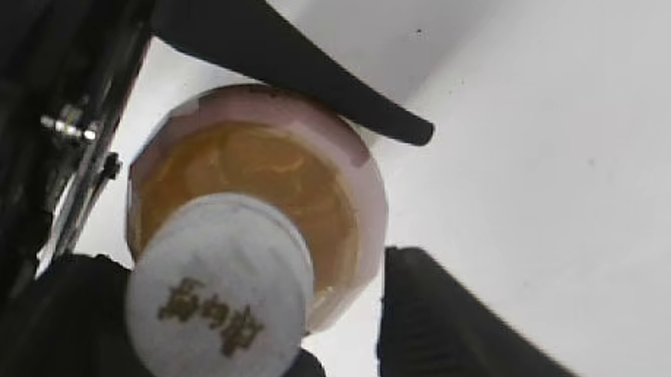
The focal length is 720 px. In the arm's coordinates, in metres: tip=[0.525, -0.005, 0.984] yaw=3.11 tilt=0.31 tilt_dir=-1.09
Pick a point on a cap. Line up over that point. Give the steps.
Cap: pixel (220, 295)
Going straight down, the gripper lands at: (239, 304)
Offset right in the picture ≈ 0.000 m
Offset up in the picture ≈ 0.008 m
Picture right, in the arm's axes = (cos(yaw), sin(yaw)) = (cos(3.11), sin(3.11)) = (-1.000, 0.032)
Picture up, in the arm's axes = (-sin(yaw), cos(yaw)) = (-0.032, -1.000)
Move = offset right · picture right + offset up · picture up = 0.000 · (-1.000, 0.032) + 0.008 · (-0.032, -1.000) = (0.000, -0.008) m
Target = tip + move = (0.525, -0.005) + (0.000, -0.008) = (0.525, -0.013) m
Length of the move = √(0.000² + (-0.008)²) = 0.008 m
Lined up already (within 0.02 m)? 0.008 < 0.02, so yes
